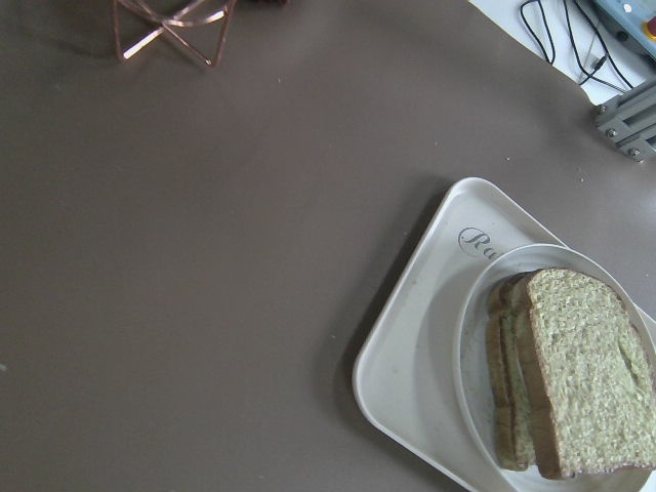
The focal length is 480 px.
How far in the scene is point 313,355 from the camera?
0.317 m

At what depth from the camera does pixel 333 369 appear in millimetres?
320

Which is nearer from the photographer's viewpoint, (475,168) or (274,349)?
(274,349)

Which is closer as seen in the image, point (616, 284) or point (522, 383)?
point (522, 383)

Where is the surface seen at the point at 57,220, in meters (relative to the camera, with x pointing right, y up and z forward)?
(-0.160, 0.017, 0.282)

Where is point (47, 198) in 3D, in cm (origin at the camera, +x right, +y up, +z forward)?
(-16.7, 3.0, 28.4)

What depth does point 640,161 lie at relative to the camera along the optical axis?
500mm

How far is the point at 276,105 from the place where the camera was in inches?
14.07

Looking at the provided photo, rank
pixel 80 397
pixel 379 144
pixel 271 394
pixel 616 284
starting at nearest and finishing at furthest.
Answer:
pixel 80 397 → pixel 271 394 → pixel 379 144 → pixel 616 284

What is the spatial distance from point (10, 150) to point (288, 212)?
17.3 centimetres

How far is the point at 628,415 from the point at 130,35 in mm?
439

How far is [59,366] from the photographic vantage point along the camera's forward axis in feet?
0.864

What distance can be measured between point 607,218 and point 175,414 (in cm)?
42.1

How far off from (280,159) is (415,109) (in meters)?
0.136

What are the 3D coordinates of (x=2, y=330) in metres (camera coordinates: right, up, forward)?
(-0.177, -0.044, 0.258)

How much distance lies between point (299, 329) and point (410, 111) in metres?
0.210

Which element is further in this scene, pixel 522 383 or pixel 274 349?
pixel 522 383

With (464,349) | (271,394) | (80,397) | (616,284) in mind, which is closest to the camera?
(80,397)

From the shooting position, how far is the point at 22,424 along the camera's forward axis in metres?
0.250

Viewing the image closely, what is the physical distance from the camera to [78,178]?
0.293 meters

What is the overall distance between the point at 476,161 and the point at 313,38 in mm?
172

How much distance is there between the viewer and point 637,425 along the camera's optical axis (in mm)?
335

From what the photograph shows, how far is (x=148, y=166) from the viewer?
310 millimetres
